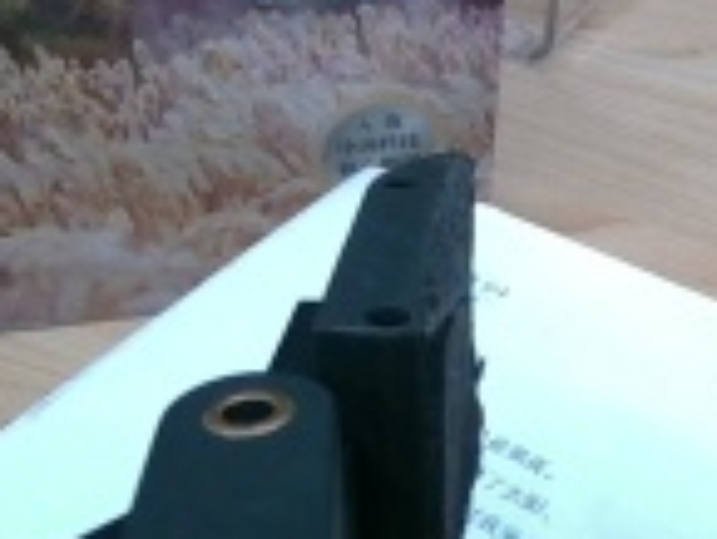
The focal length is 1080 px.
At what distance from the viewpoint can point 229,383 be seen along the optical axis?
0.078m

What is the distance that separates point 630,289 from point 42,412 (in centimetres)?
9.9

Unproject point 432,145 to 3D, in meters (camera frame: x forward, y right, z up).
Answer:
(0.240, 0.017, 0.028)

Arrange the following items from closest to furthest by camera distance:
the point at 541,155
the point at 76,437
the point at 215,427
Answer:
the point at 215,427, the point at 76,437, the point at 541,155

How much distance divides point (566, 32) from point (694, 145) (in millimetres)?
66

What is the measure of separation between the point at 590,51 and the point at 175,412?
28.6 centimetres

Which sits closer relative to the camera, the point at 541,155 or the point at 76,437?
the point at 76,437

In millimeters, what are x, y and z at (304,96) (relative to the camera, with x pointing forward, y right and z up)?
(228, -10, 36)

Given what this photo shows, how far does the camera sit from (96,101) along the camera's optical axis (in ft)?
0.726

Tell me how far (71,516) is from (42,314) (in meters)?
0.096

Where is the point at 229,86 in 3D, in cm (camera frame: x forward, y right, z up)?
(22.4, -2.5, 3.7)

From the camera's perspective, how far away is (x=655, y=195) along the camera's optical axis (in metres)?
0.276

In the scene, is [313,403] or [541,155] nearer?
[313,403]

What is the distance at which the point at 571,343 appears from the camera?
0.179 meters

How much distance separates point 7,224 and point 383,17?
88 mm

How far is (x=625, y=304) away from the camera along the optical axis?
0.185 meters

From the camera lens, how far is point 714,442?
160 millimetres

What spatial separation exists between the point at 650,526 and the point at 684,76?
0.676 ft

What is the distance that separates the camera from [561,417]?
16.6 cm

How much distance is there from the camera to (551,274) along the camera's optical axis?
0.192 m

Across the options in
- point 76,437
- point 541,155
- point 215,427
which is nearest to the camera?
point 215,427

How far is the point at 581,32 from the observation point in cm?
34.6
